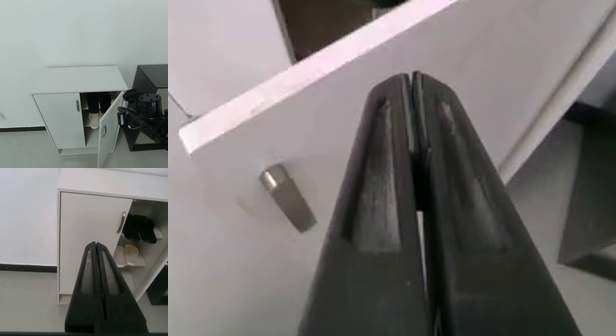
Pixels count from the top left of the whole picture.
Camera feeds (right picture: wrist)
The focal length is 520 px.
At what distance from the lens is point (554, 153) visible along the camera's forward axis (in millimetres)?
1099

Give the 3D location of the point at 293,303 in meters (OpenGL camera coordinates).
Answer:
(-0.193, -0.260, -1.038)

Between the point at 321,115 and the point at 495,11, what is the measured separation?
10.1 cm

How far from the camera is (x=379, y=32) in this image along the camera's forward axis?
22.1 centimetres

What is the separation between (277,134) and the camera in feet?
0.745

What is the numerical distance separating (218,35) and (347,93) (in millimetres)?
422

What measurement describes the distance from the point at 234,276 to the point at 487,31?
90.5cm

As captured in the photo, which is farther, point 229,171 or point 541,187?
point 541,187

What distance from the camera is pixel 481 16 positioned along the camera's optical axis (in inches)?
9.89

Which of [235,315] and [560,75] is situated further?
[235,315]

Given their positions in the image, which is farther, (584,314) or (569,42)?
(584,314)

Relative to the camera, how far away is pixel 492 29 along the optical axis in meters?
0.272

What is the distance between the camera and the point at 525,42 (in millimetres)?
317

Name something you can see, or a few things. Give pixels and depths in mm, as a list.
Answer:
- half-open door (506, 24): 277 mm

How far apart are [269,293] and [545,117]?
71.8 cm

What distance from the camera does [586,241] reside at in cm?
88.5

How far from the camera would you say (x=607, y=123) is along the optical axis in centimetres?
95.0

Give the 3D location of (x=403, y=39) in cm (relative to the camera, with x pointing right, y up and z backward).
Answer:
(0.5, 5.7, -22.6)
